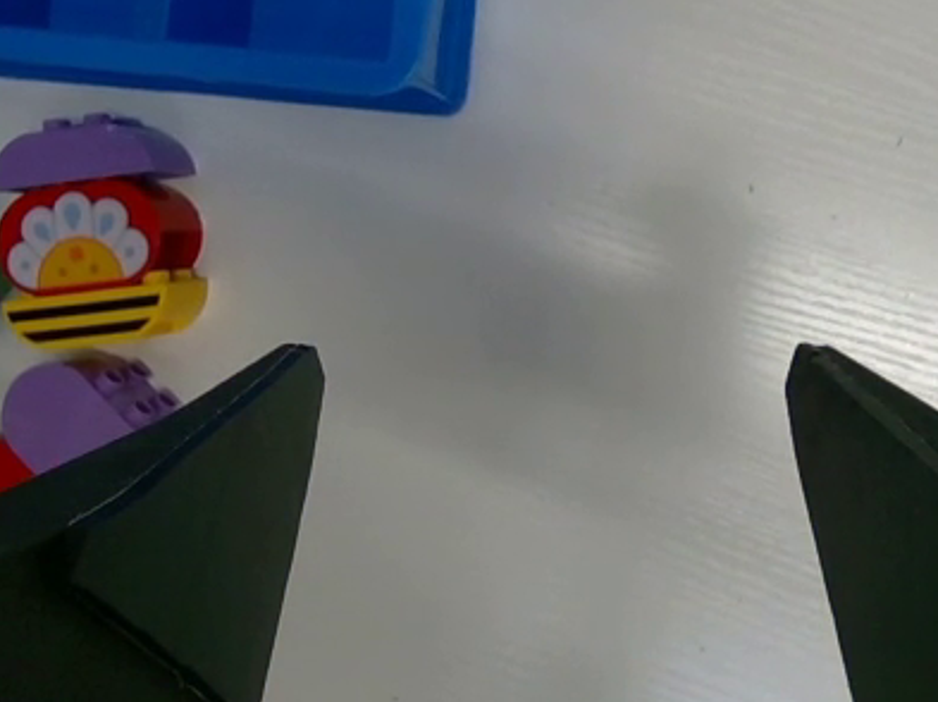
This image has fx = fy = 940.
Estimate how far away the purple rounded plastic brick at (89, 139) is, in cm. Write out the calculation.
Actual span ≈ 2.1 cm
Endpoints: (88, 118), (93, 177)
Apparent span = √((93 − 88)² + (177 − 118)²) = 59 px
Distance = focal length × actual span ÷ apparent span = 940 × 2.1 ÷ 59 = 33.5 cm
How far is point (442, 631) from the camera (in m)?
0.34
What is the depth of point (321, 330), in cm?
35.2
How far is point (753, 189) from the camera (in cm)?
33.5
